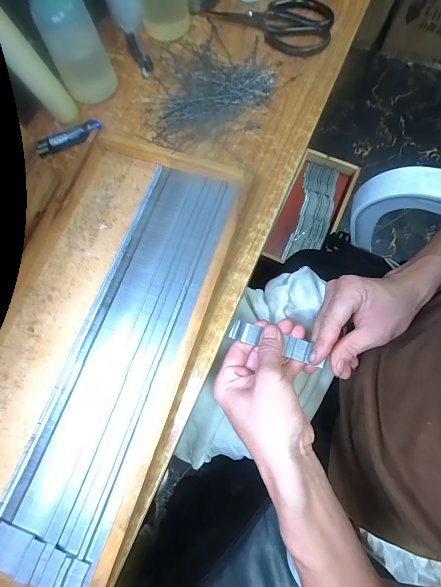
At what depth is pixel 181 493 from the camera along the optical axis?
0.875 m

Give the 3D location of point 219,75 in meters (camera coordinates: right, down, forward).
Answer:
(-0.001, -0.290, 0.358)

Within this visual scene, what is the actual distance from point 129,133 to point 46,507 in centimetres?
40.9

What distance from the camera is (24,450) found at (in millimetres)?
246

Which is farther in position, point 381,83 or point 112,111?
point 381,83

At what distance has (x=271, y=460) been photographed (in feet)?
0.682

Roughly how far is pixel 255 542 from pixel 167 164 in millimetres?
718

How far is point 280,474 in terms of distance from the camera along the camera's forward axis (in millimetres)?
204

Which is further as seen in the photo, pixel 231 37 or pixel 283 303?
pixel 231 37

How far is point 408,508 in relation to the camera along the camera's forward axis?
9.93 inches

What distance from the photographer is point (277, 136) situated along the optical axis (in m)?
0.340

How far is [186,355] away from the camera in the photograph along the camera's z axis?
0.809ft

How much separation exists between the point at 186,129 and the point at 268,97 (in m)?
0.117

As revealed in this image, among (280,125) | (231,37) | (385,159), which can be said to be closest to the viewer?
(280,125)

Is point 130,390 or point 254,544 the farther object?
point 254,544

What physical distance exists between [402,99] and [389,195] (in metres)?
1.371

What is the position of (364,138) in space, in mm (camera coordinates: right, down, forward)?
(679, -732, 1267)

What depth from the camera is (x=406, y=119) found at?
130.4cm

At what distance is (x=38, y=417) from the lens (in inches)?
9.98

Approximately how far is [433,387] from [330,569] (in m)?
0.176

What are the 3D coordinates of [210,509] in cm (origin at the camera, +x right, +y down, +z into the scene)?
(-2.6, 55.6, 69.1)

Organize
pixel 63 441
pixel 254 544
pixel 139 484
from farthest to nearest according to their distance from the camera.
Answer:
pixel 254 544 → pixel 63 441 → pixel 139 484

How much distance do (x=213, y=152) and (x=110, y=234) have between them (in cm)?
16.1
